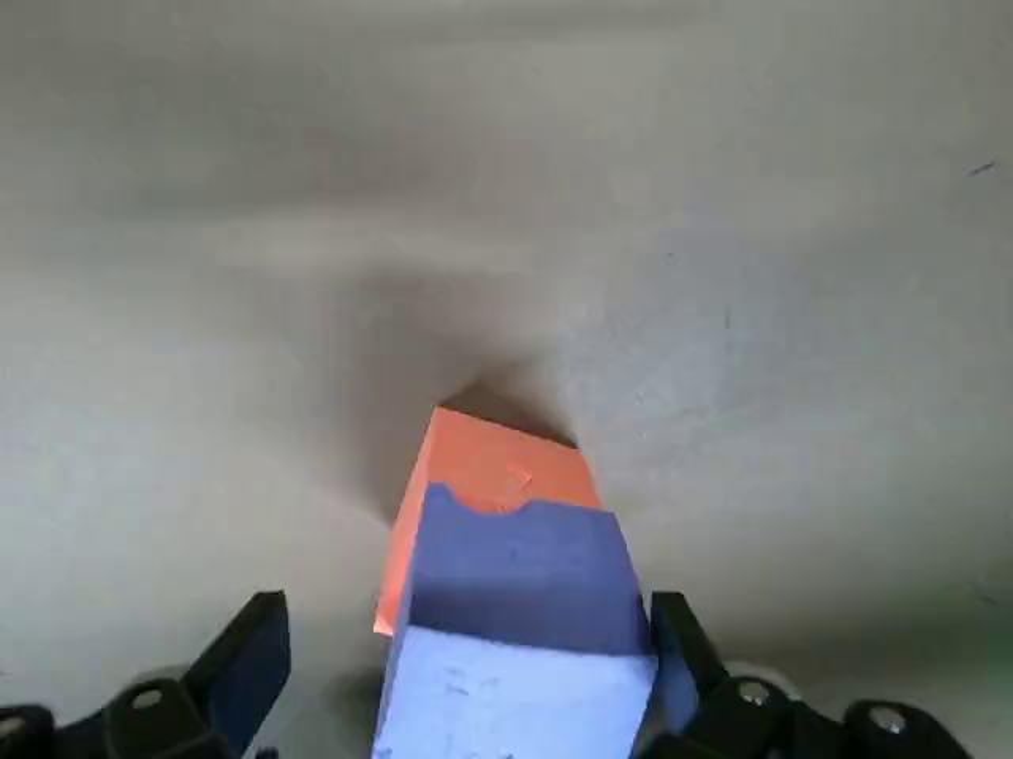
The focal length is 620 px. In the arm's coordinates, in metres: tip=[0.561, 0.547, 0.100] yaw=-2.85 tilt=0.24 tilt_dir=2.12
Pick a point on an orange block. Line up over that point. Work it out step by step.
Orange block: pixel (497, 467)
Spot straight below the gripper: (475, 596)
Gap right in the picture ≈ 0.008 m
Gap up in the picture ≈ 0.010 m
Picture right, in the arm's axes = (cos(yaw), sin(yaw)) = (cos(-2.85), sin(-2.85)) = (-0.958, -0.287)
Picture up, in the arm's axes = (-sin(yaw), cos(yaw)) = (0.287, -0.958)
Move = gap right × picture right + gap up × picture up = 0.008 × (-0.958, -0.287) + 0.010 × (0.287, -0.958) = (-0.005, -0.012) m
Target = tip + move = (0.561, 0.547) + (-0.005, -0.012) = (0.556, 0.535) m
Length of the move = √((-0.005)² + (-0.012)²) = 0.013 m
Lined up to begin with (within 0.02 m)? 0.013 < 0.02, so yes
